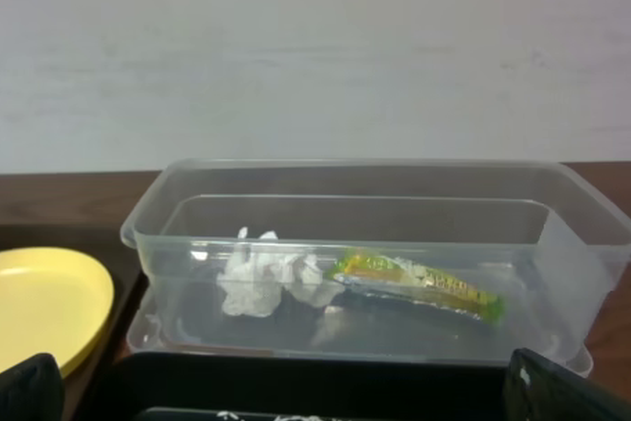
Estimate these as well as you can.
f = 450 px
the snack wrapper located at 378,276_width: 0.025 meters
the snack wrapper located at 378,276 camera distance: 0.282 meters
